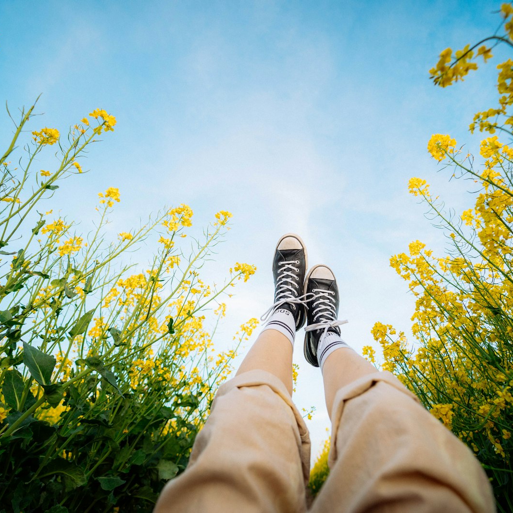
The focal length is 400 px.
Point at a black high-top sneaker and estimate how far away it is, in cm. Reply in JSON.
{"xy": [320, 310], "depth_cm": 95.6}
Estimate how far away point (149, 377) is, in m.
0.739
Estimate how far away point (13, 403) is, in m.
0.531
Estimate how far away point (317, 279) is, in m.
1.049
